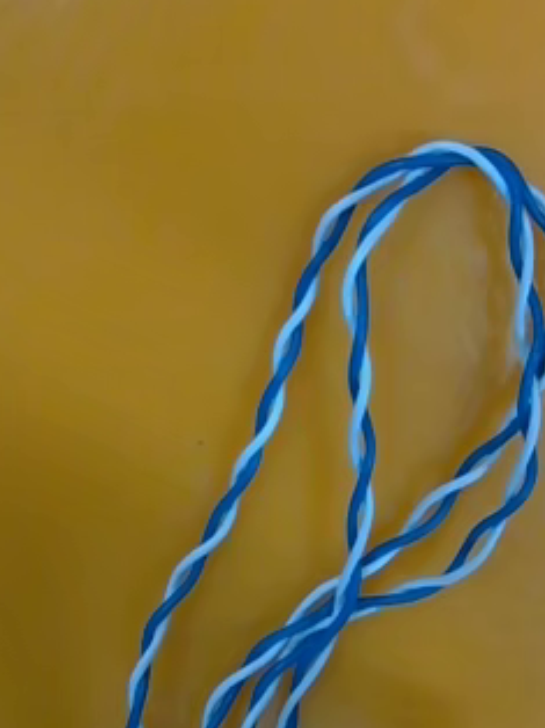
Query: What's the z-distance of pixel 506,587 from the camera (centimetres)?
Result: Looks like 11.0cm.
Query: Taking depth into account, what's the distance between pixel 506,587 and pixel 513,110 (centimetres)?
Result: roughly 5.6cm
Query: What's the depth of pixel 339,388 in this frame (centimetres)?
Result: I'd estimate 10.3cm.
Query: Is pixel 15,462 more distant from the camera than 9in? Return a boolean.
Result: false
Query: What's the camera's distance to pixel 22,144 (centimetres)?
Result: Somewhere near 9.4cm.
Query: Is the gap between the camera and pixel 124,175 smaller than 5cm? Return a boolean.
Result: false
